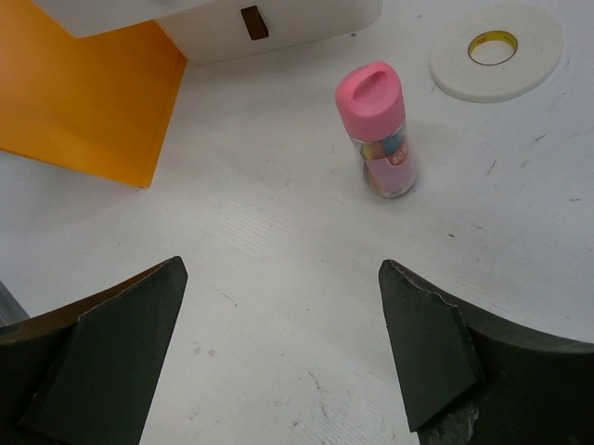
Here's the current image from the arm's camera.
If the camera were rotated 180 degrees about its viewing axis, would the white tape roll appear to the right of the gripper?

no

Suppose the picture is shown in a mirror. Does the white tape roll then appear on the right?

no

